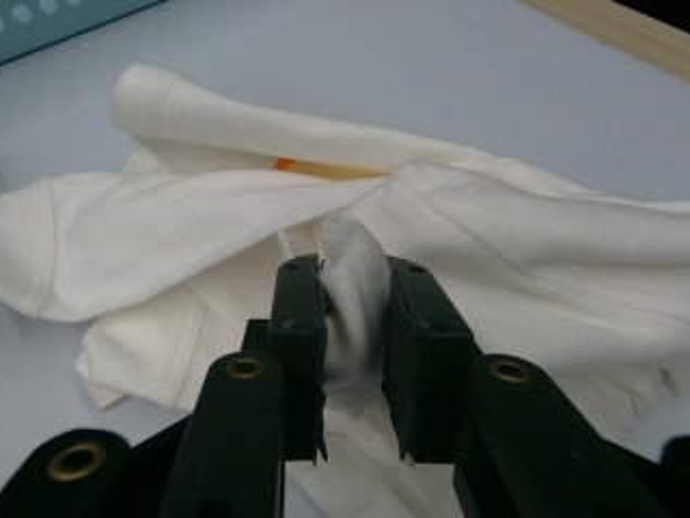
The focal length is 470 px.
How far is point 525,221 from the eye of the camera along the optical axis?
0.376 feet

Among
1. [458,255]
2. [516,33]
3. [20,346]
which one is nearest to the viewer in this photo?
[458,255]

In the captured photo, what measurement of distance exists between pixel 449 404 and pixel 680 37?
0.385 metres

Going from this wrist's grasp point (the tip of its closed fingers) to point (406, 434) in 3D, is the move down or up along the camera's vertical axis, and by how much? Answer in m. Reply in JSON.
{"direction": "down", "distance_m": 0.022}

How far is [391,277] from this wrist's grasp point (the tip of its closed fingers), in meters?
0.019

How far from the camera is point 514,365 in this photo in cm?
7.2

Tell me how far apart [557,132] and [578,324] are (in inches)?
6.27

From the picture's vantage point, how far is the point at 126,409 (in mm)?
154

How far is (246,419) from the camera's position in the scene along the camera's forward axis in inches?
2.30

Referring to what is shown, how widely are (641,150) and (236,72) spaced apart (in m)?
0.215

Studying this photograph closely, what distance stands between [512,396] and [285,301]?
1.54 inches

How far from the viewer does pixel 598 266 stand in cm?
12.1

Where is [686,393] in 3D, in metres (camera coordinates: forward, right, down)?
(0.169, 0.115, 0.046)

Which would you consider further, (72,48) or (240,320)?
(72,48)

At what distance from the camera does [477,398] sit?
0.220 feet

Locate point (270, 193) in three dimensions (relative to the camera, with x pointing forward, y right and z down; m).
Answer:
(0.155, -0.025, -0.022)

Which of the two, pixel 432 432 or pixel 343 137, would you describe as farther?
pixel 343 137

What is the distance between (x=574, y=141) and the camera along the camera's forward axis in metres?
0.246

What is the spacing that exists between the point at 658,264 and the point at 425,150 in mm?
91

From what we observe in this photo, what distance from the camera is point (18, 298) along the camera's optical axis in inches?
6.12

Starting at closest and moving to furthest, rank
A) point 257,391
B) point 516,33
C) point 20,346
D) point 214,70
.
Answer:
point 257,391 → point 20,346 → point 214,70 → point 516,33

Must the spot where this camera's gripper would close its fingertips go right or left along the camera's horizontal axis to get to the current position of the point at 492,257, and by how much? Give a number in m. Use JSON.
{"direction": "right", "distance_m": 0.038}

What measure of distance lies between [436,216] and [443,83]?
0.560 feet

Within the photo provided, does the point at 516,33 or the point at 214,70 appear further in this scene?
the point at 516,33

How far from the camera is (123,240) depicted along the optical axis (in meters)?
0.161

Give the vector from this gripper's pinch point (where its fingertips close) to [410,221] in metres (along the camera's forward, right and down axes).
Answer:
(0.014, 0.019, -0.017)

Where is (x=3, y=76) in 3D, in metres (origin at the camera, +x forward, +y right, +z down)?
(0.246, -0.192, -0.103)
